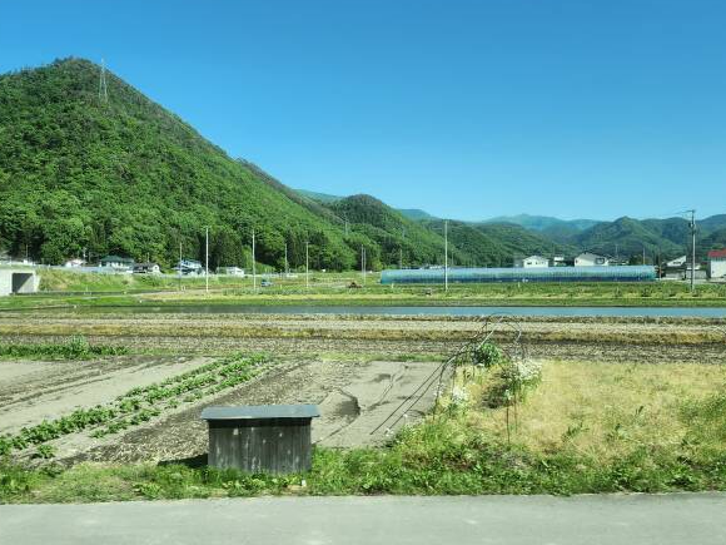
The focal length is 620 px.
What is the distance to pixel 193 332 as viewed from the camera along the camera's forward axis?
36.3 m

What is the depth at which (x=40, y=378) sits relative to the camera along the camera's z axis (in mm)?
20467

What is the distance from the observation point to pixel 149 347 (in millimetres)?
29714

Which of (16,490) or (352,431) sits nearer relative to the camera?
(16,490)

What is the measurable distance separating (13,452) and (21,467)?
4.92 ft

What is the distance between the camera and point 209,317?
46393 millimetres

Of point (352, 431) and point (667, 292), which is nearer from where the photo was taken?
point (352, 431)

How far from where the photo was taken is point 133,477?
351 inches

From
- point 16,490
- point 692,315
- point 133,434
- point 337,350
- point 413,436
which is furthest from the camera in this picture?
point 692,315

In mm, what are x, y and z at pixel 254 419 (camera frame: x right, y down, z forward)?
(-1610, 2178, 9010)

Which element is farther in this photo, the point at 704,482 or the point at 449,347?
the point at 449,347

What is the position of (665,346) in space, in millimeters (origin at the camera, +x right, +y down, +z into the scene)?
(13863, 3442, 29379)

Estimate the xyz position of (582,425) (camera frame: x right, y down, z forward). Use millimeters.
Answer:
(4100, 2881, 11843)

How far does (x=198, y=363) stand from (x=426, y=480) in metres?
17.1

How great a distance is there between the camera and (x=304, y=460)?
29.7 feet

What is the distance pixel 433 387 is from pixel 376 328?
18.5 metres

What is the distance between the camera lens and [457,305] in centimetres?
6000

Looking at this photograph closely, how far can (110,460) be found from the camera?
10761 mm

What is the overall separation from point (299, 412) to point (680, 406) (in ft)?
28.4

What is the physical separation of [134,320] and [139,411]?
31.3 m

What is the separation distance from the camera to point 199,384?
62.1 ft

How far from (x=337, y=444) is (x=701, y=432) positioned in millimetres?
6354

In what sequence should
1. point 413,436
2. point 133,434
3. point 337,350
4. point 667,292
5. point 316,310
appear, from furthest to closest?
point 667,292 > point 316,310 > point 337,350 > point 133,434 > point 413,436
